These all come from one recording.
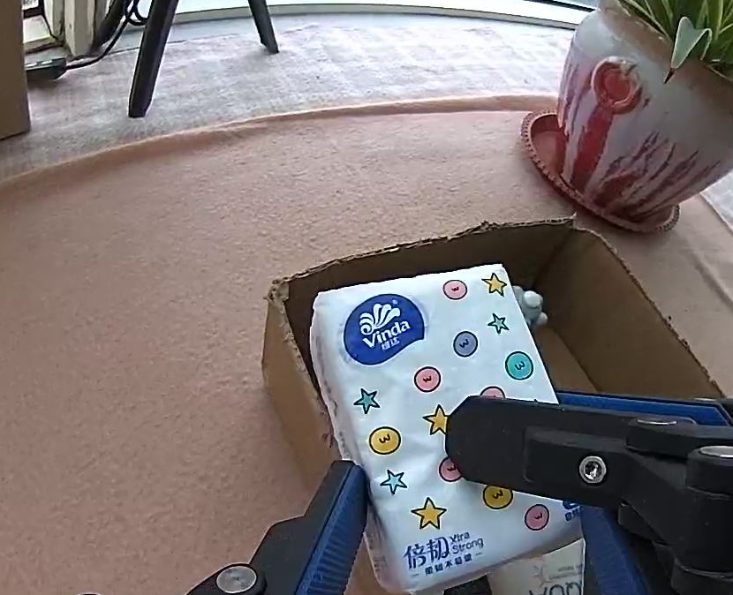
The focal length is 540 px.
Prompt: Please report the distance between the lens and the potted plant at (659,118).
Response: Roughly 29.2 cm

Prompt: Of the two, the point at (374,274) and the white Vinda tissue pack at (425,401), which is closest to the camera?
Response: The white Vinda tissue pack at (425,401)

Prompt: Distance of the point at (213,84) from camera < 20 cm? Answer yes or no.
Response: No

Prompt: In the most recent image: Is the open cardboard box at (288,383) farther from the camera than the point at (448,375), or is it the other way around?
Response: The open cardboard box at (288,383)

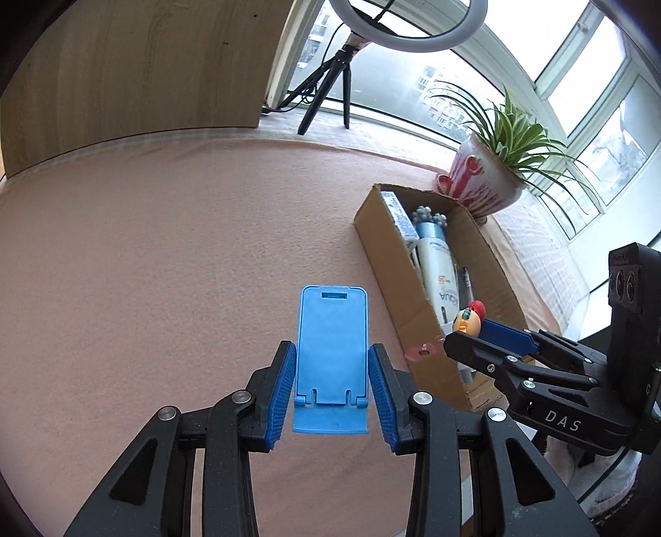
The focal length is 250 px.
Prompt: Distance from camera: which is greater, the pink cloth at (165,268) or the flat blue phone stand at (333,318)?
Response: The pink cloth

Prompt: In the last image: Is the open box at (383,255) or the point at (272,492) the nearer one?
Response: The point at (272,492)

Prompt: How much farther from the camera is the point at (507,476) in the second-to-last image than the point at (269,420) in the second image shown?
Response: 2.8 cm

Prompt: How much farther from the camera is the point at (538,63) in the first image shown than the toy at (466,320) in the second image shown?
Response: 39.9 cm

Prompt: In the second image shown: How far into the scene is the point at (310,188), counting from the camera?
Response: Roughly 32.7 cm

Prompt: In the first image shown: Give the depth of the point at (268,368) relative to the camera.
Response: Roughly 22.1 cm

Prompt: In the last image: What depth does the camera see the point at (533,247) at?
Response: Roughly 63.3 cm

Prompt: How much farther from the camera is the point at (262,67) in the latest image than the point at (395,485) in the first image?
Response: 17.6 cm

